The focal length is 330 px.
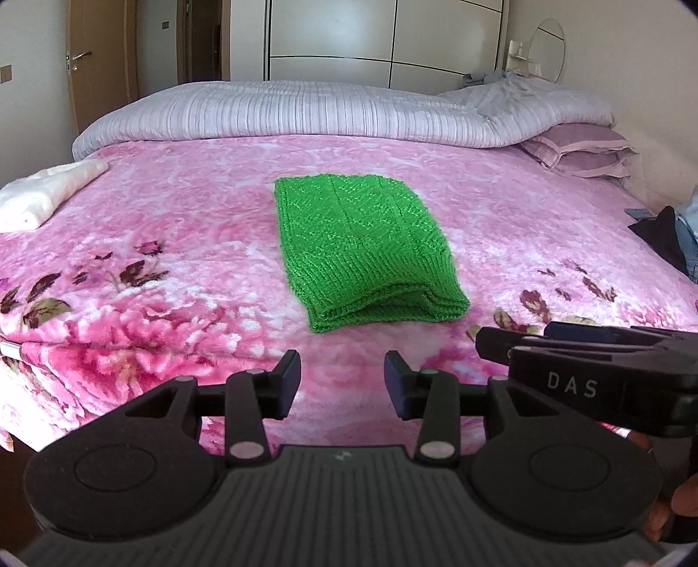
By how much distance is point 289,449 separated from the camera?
0.062 meters

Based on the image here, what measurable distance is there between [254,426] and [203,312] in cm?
25.5

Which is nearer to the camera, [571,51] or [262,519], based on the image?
[262,519]

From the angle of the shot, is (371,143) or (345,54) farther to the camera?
(345,54)

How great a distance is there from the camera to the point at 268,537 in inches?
1.55

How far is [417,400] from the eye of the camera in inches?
3.63

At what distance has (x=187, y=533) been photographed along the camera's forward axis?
3.8 centimetres

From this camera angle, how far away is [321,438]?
0.221 metres

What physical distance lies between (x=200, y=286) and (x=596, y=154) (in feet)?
4.279

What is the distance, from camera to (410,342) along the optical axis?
11.55 inches

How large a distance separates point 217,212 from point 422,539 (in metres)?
0.506

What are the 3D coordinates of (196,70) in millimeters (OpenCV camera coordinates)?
(-1331, -1986, 2321)

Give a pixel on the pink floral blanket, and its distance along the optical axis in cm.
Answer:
(175, 244), 39.1 cm

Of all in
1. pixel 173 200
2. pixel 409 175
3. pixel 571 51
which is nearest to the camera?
pixel 173 200

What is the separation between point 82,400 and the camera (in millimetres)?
204

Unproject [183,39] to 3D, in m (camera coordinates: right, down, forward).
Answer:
(-1.420, -2.213, 2.069)

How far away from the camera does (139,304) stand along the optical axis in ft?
0.965

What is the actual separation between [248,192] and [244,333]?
1.118ft
